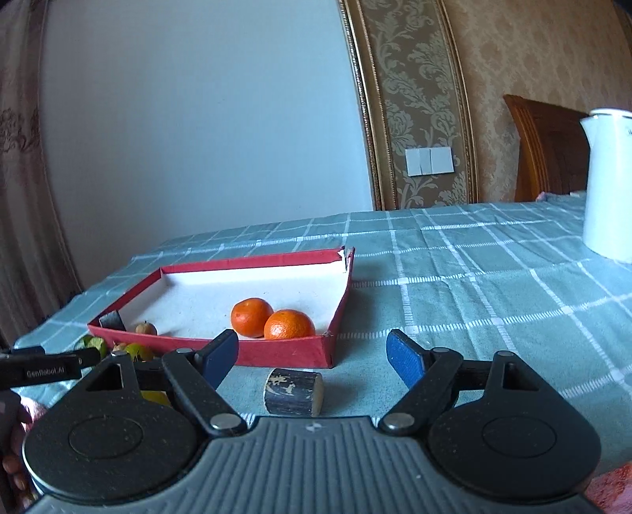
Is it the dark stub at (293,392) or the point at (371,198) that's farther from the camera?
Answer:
the point at (371,198)
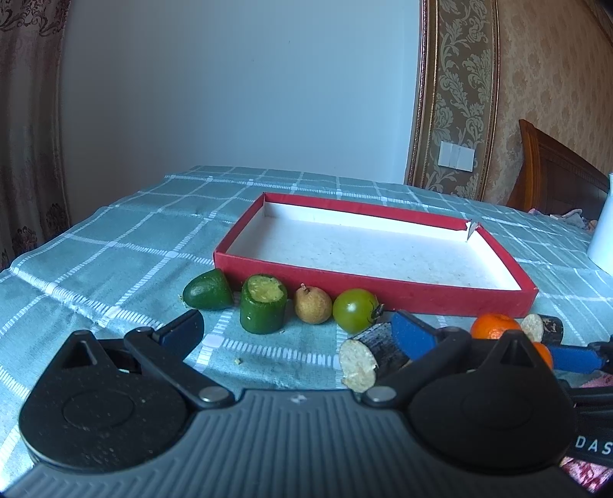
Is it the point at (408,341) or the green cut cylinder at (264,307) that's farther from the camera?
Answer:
the green cut cylinder at (264,307)
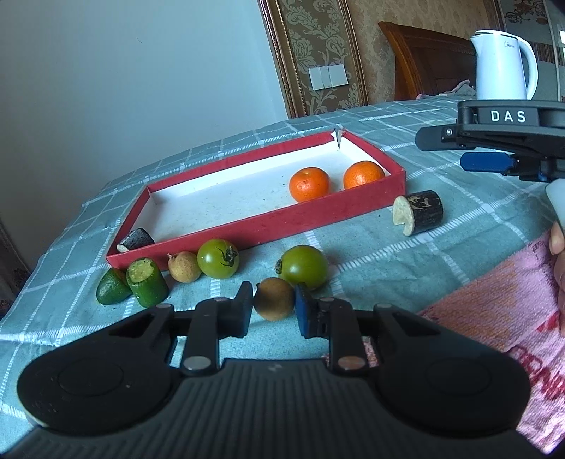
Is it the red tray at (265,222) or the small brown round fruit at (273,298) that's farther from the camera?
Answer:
the red tray
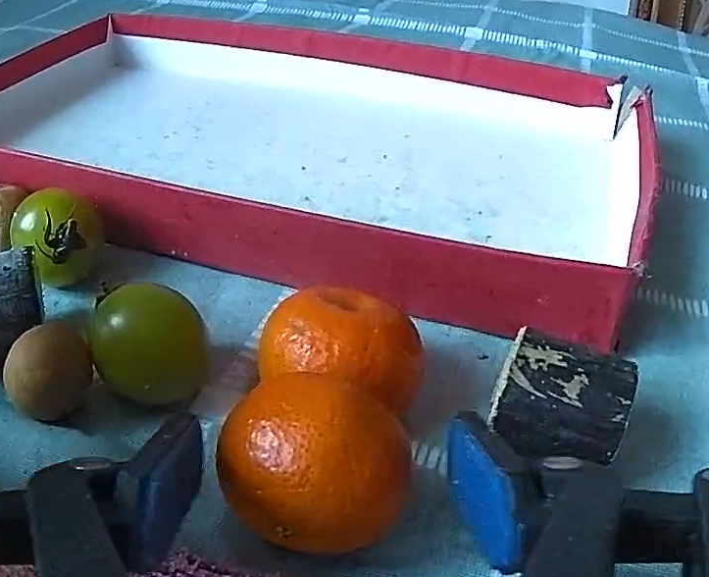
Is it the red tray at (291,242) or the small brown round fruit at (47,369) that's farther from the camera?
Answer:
the red tray
